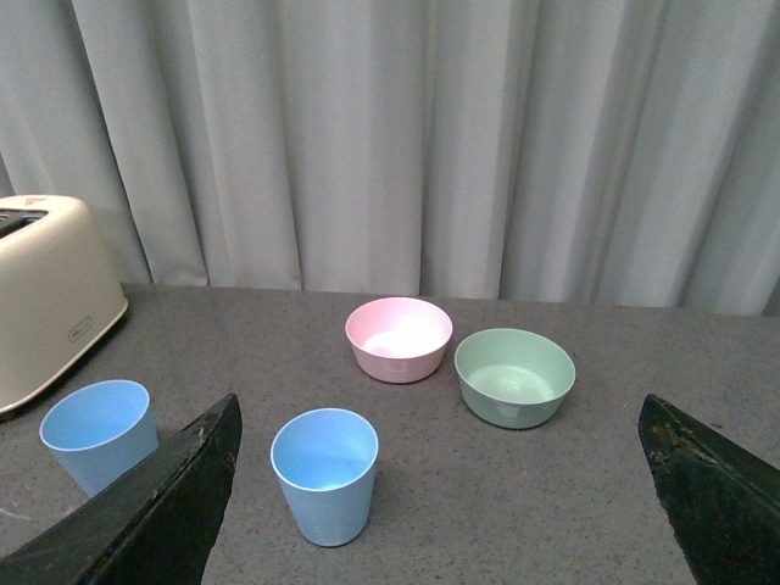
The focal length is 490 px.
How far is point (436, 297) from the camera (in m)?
0.696
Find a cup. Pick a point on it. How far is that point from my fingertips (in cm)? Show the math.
Where the fingertips would meet: at (428, 407), depth ≈ 10.0 cm
Cup: at (326, 450), depth ≈ 39.7 cm
Ahead = object depth − fingertip depth = 39.7 − 10.0 = 29.7 cm
Right of the fingertips ≈ -6.1 cm
Down from the fingertips ≈ 10.2 cm
Distance = √(ahead² + right² + down²) = √(29.7² + (-6.1)² + 10.2²) = 32.0 cm
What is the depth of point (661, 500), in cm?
9.2
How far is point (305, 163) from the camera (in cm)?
62.1
